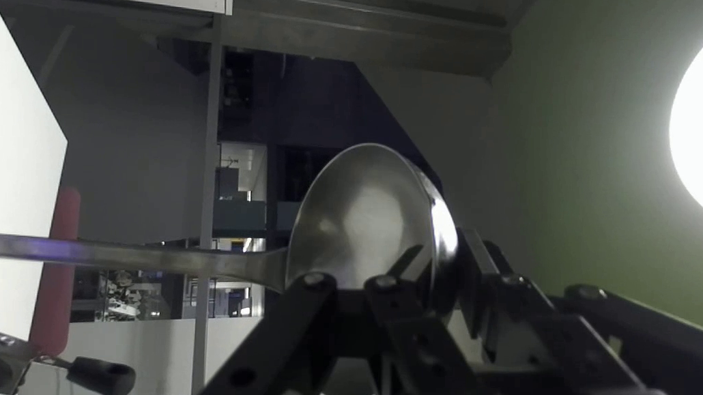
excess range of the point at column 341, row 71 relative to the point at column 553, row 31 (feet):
5
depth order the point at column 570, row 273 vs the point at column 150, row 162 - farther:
point at column 570, row 273
